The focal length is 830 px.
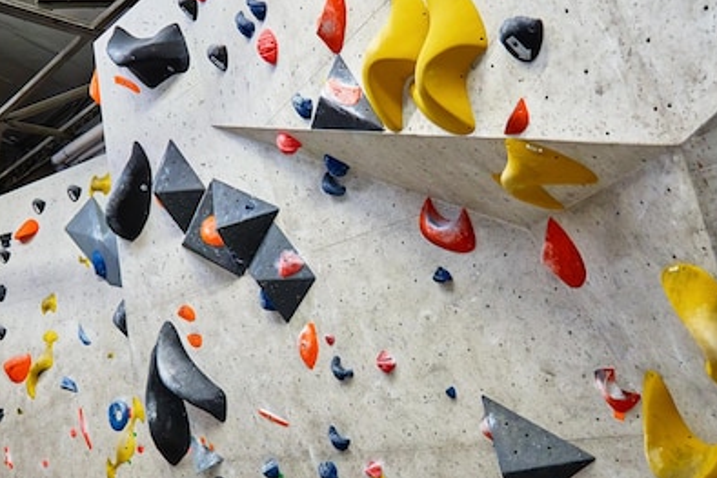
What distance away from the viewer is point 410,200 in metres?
2.70

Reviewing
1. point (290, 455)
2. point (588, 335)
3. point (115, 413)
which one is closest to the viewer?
point (588, 335)

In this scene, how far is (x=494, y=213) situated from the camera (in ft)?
8.01

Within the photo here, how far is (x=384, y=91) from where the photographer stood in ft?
7.64

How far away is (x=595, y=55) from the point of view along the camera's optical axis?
1789mm

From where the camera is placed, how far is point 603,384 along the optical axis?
2.26 meters

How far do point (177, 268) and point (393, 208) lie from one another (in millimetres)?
1358

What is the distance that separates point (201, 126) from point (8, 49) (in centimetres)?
446

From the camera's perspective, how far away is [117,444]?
14.9 ft

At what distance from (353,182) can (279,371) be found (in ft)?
3.00

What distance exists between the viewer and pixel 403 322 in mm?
2792

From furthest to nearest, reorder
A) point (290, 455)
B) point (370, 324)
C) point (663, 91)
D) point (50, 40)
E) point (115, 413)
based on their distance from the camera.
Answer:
point (50, 40) > point (115, 413) > point (290, 455) > point (370, 324) > point (663, 91)

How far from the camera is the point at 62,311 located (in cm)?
506

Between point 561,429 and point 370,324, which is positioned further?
point 370,324

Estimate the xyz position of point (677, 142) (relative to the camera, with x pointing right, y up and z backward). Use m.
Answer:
(0.63, 0.19, -1.69)

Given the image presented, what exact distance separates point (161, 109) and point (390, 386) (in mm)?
1637

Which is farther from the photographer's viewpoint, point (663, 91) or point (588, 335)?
point (588, 335)

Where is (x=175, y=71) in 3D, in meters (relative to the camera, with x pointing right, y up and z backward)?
(-0.78, 0.71, -3.52)

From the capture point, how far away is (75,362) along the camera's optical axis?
16.0 ft

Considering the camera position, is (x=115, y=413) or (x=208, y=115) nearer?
(x=208, y=115)

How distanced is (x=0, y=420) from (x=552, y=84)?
4677 mm

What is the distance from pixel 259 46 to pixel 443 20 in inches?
42.0

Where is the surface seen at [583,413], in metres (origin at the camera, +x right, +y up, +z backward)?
(0.63, -0.49, -2.35)
